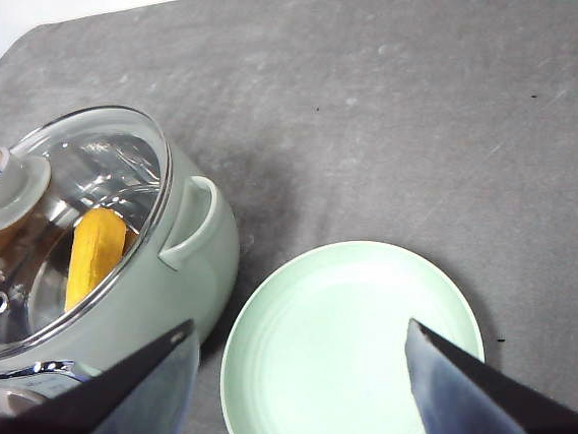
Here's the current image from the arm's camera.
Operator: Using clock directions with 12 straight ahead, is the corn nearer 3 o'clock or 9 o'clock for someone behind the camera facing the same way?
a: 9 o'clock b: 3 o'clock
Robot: a
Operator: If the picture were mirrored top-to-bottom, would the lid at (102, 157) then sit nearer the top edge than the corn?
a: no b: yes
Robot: a
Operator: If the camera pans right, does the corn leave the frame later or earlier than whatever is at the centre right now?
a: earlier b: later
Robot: a
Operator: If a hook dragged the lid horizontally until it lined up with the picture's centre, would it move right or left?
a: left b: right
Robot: b
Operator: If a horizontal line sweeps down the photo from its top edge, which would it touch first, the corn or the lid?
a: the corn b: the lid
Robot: b
